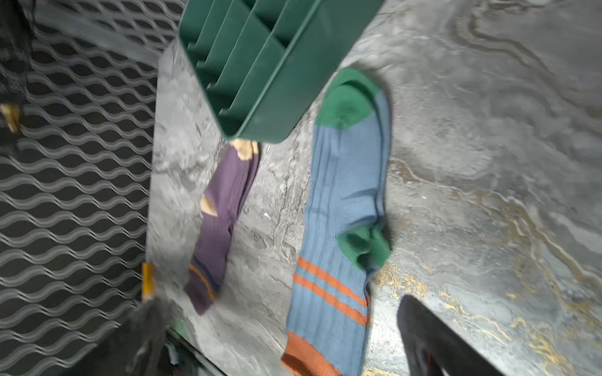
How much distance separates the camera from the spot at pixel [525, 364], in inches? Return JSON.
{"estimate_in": 7}
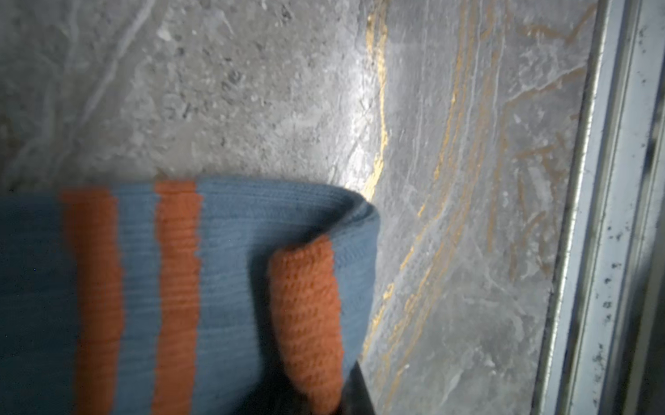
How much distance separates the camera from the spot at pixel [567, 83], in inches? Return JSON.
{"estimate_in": 5}
